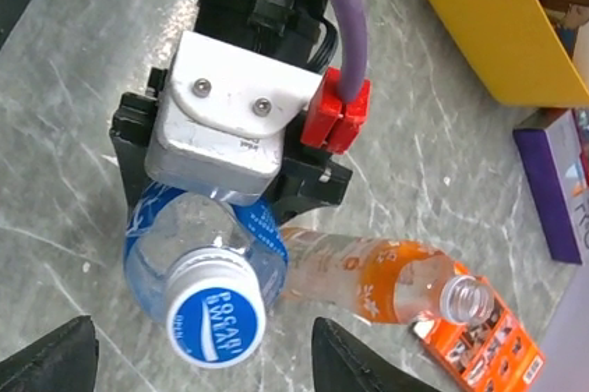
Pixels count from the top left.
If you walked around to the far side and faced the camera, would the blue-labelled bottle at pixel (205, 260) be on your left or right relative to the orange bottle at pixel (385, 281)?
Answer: Right.
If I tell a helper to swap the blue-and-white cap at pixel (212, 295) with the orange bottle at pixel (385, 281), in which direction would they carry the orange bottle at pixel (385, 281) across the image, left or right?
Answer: Left.
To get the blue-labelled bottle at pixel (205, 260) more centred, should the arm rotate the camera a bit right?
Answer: No.
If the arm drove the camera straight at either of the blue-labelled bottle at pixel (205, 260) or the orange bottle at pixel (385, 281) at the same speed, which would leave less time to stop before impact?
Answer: The blue-labelled bottle.
